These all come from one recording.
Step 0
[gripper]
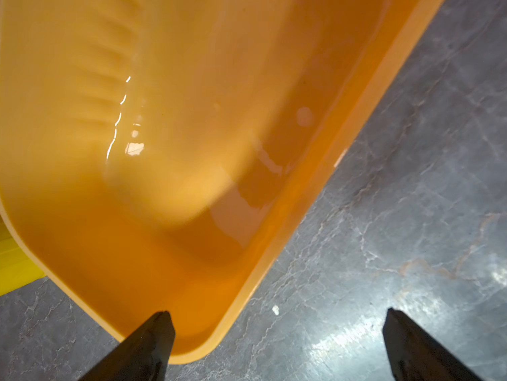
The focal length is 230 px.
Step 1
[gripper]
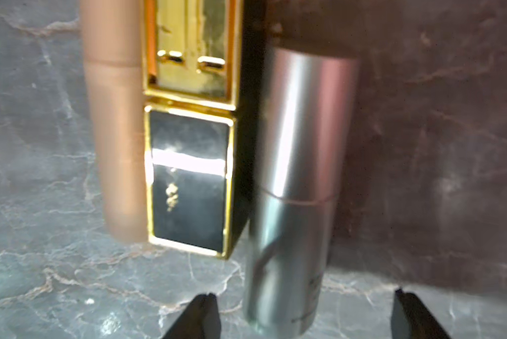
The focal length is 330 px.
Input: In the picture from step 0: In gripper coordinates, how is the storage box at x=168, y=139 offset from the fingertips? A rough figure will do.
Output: That's 81 mm to the left, 49 mm up and 103 mm forward.
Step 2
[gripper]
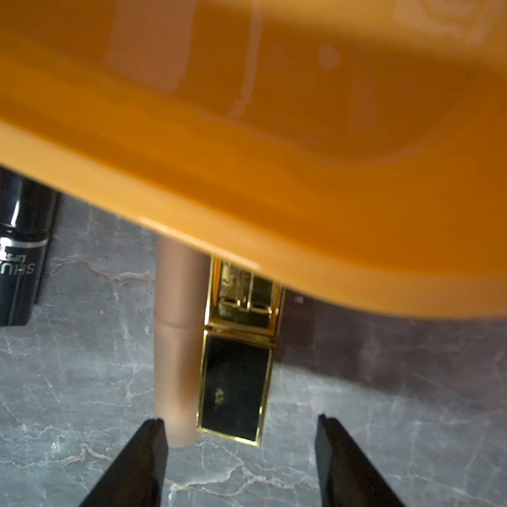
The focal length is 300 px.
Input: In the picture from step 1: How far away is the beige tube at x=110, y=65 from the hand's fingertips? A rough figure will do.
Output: The fingertips are 81 mm from the beige tube at x=110, y=65.
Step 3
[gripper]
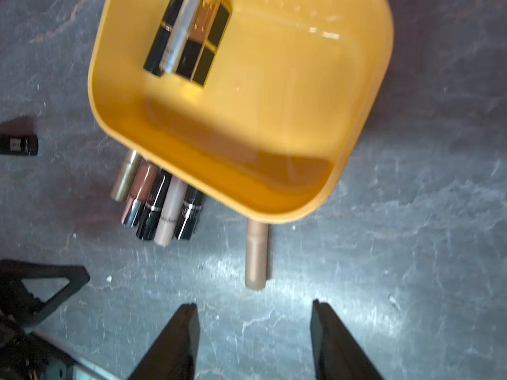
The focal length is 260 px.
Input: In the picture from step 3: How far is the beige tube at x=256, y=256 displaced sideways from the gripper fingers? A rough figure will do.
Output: My estimate is 3 mm to the right.
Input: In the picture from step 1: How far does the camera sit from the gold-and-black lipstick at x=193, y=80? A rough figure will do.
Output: The gold-and-black lipstick at x=193, y=80 sits about 76 mm away.
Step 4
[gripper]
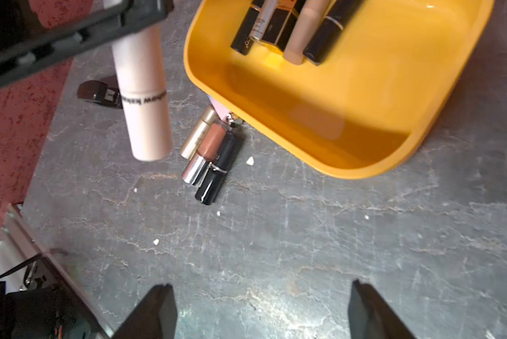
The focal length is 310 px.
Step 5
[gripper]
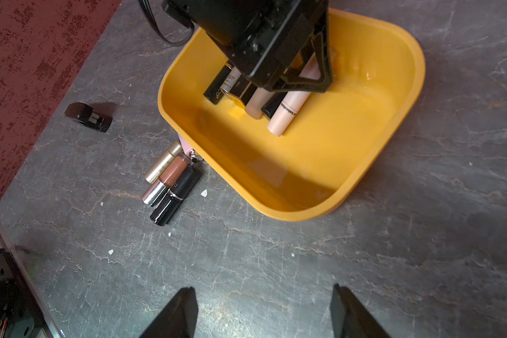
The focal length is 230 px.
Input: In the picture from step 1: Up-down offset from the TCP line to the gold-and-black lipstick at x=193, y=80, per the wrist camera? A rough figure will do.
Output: The gold-and-black lipstick at x=193, y=80 is 62 mm up.
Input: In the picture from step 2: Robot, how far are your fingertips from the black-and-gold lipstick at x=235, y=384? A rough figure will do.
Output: It's 15 mm.
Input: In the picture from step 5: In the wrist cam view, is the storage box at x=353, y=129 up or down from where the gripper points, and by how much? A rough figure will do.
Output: That's 23 mm up, gripper frame.
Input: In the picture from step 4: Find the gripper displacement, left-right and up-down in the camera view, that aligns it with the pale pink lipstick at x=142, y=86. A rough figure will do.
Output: I'd say 48 mm to the left and 45 mm up.
